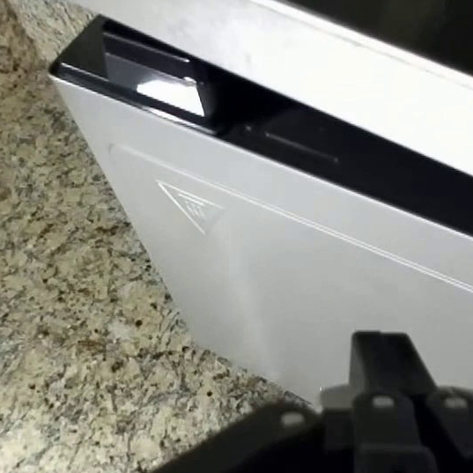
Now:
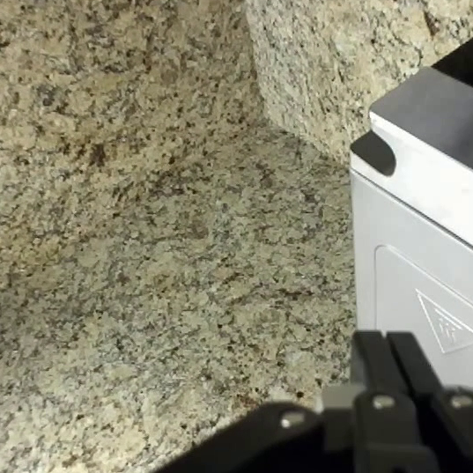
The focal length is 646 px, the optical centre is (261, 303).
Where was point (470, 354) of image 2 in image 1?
[222, 227]
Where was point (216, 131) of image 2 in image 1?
out of view
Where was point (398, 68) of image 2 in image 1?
out of view
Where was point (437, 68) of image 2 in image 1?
out of view
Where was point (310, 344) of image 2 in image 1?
[138, 273]
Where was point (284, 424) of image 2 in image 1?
on the gripper
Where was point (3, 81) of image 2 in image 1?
out of view
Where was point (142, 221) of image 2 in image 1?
out of view
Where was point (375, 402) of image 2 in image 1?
on the gripper
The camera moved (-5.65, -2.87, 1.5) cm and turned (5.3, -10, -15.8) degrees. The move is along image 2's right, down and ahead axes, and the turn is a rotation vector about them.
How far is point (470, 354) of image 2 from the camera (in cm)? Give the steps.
Match in image 1: (222, 227)
Lens distortion: small
With the camera's turn undone = (222, 227) rotated by (-5.3, 10, 15.8) degrees = (348, 294)
Parallax in x = 348 - 470 = -122 px
Pixels from centre = 348 - 261 = 87 px
Depth = (focal length * move right - pixels from centre * move ahead) / parallax = (646 * (-5.65) - 87 * 1.5) / (-122) = (-3649.9 - 130.5) / (-122) = -3780.4 / (-122) = 31.0 cm
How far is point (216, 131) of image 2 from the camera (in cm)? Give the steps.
Match in image 1: out of view, so can't triangulate
Estimated depth ≈ 86.5 cm
